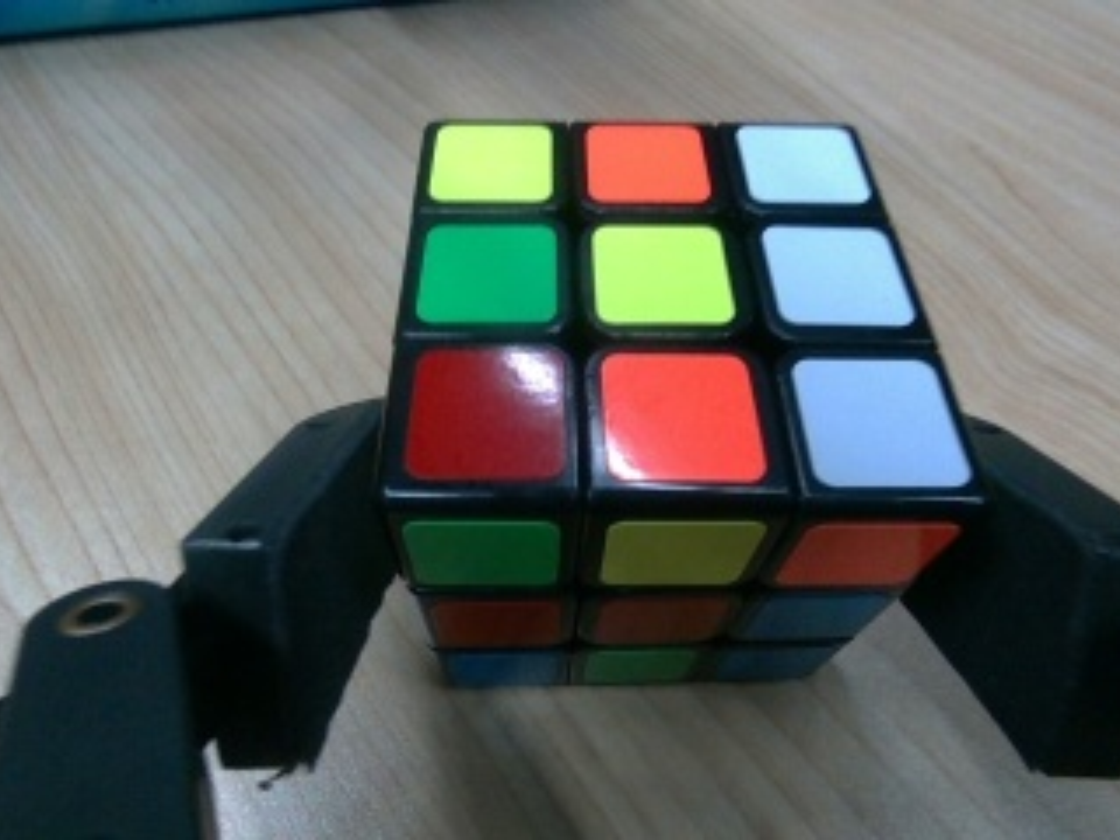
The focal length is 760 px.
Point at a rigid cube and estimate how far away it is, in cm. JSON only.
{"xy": [663, 376], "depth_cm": 6.5}
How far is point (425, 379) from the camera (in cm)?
6.4
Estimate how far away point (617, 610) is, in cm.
7.5
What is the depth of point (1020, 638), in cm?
7.0
